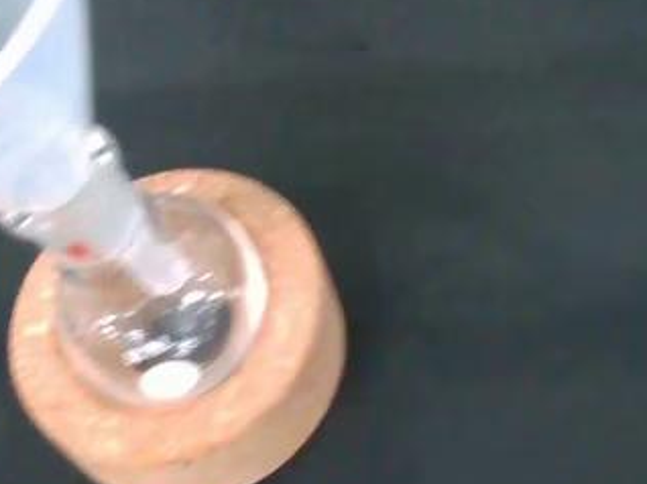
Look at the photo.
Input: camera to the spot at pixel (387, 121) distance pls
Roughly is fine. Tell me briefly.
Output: Looks like 36 centimeters.
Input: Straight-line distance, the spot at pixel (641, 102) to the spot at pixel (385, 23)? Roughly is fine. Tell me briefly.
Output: Roughly 8 centimeters.
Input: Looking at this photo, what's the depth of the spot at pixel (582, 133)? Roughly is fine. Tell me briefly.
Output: The spot at pixel (582, 133) sits about 34 centimeters away.
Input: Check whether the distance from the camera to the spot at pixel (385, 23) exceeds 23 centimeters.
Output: Yep
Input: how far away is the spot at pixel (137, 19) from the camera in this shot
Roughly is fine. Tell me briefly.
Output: I'd say 39 centimeters.
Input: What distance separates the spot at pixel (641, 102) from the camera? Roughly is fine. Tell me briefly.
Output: Roughly 34 centimeters from the viewpoint.
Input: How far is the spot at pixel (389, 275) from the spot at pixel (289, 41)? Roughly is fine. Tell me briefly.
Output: 9 centimeters
